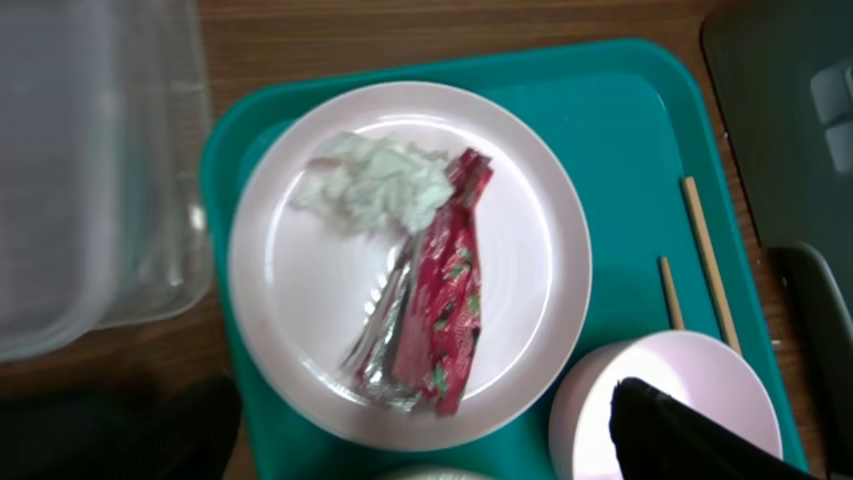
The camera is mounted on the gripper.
1. Should the robot move its gripper left or right to line up with the bowl seen at 680,360?
right
2. Horizontal centring check: should the teal tray seen at 605,95 move left or right, with the camera held still?
left
3. quick one: in the image, would the bowl seen at 680,360 go down or up to get to the teal tray seen at 605,95?
up
4. i'm wondering: would 0.063 metres forward take the fingertips past the bowl seen at 680,360? Answer yes or no.
no
